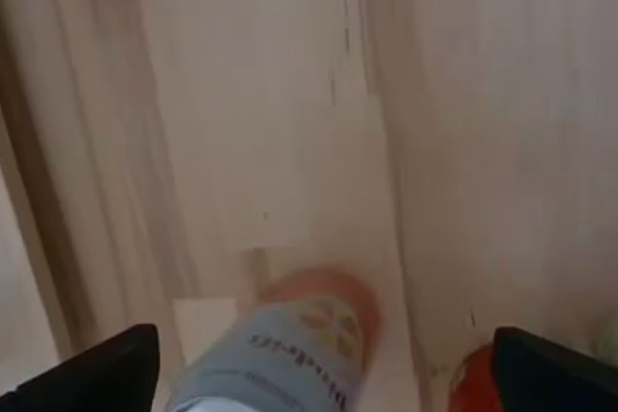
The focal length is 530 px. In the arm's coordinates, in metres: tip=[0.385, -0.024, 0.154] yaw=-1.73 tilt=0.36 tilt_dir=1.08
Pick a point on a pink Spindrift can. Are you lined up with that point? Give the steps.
Pink Spindrift can: at (265, 404)
Going straight down, the gripper lands at: (415, 229)
Error right in the picture ≈ -0.032 m
Error up in the picture ≈ -0.040 m
Picture right, in the arm's axes = (cos(yaw), sin(yaw)) = (cos(-1.73), sin(-1.73)) = (-0.159, -0.987)
Picture up, in the arm's axes = (-sin(yaw), cos(yaw)) = (0.987, -0.159)
Move = error right · picture right + error up · picture up = -0.032 · (-0.159, -0.987) + (-0.040) · (0.987, -0.159) = (-0.034, 0.038) m
Target = tip + move = (0.385, -0.024) + (-0.034, 0.038) = (0.351, 0.014) m
Length of the move = √((-0.034)² + 0.038²) = 0.051 m
Lined up (within 0.02 m)? 0.051 ≥ 0.02, so no
